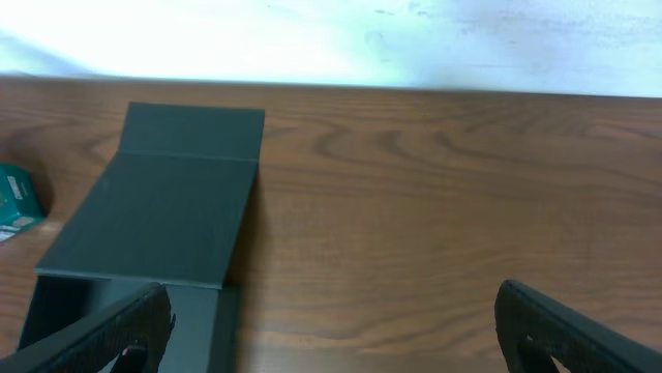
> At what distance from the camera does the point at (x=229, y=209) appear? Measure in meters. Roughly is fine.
Roughly 0.40 m.
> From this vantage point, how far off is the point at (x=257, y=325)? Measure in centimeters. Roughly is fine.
Roughly 41 cm.
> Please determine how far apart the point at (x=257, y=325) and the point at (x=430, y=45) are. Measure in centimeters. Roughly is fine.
~40 cm
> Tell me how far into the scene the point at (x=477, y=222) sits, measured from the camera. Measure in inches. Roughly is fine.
It's roughly 17 in from the lens.
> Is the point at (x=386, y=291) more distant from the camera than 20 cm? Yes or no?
Yes.
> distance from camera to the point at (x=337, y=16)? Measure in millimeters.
Roughly 378 mm from the viewpoint.
